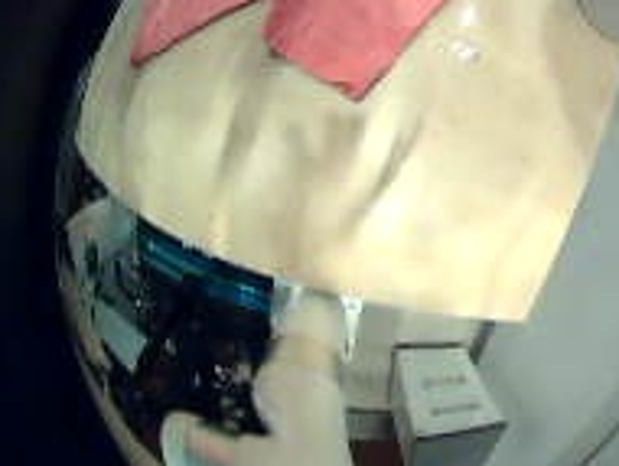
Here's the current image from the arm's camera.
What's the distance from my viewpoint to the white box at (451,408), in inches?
31.8
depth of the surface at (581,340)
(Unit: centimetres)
40.1
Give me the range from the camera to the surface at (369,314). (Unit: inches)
47.6
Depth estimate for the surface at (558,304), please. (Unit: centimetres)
52.5
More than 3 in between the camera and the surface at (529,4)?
Yes
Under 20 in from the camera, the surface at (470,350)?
No
